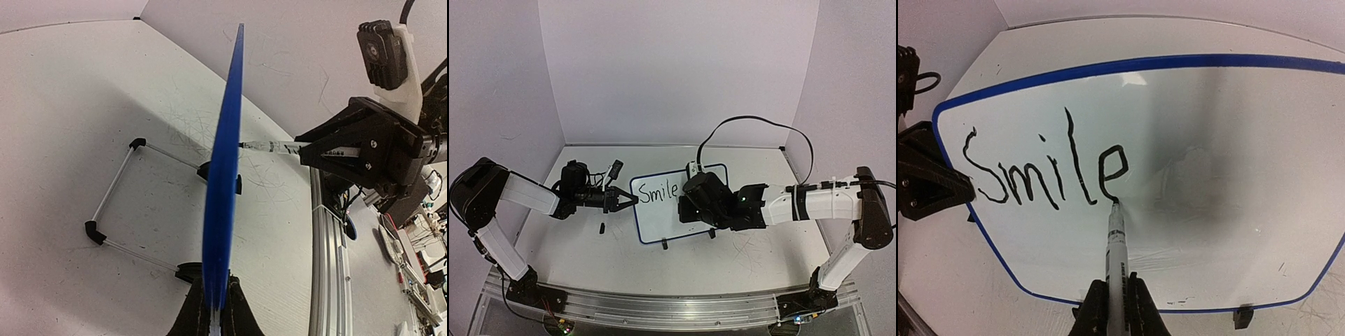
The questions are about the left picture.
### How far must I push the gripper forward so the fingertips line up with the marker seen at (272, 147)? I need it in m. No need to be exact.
0.11 metres forward.

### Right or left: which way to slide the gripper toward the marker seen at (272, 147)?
Easy: right.

